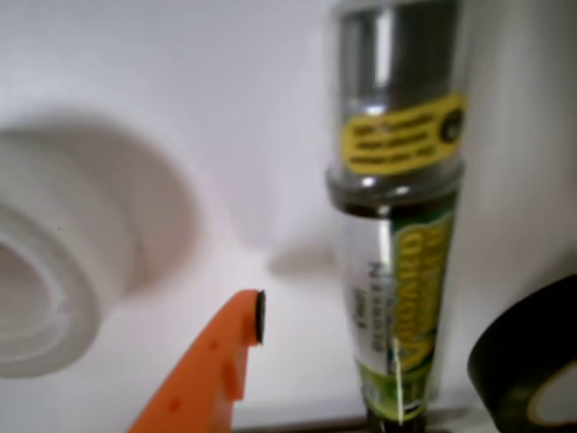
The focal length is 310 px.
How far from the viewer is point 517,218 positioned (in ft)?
0.224

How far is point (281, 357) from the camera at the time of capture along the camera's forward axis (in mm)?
87

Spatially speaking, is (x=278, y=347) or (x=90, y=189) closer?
(x=90, y=189)

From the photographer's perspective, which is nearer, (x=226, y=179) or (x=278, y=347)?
(x=226, y=179)

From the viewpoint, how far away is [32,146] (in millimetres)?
56

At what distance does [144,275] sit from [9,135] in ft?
0.119

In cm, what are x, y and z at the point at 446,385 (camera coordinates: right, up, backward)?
(4.6, -5.1, -9.7)

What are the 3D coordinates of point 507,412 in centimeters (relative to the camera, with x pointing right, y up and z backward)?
(5.7, -5.2, -8.3)

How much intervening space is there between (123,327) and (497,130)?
0.314ft

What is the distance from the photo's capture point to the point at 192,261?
69 mm

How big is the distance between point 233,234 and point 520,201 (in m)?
0.063

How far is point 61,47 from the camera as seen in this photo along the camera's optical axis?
0.159 ft

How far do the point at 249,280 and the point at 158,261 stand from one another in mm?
21

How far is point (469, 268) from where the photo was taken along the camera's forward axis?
0.075 meters

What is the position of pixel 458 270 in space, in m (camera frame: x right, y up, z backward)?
(0.039, -0.012, -0.075)

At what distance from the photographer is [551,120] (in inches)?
2.31

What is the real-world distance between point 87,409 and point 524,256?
130mm

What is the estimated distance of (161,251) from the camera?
0.221ft

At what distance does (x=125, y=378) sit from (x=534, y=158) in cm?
11.5

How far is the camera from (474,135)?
0.060m
